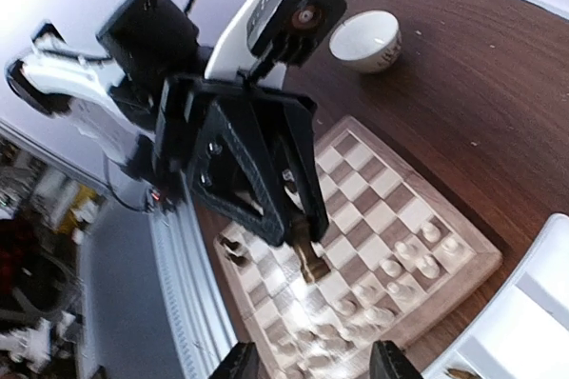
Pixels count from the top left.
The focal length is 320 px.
The board near (474,248) is at a depth of 11 inches.
From the hand's current position, the board near (474,248) is to the right.
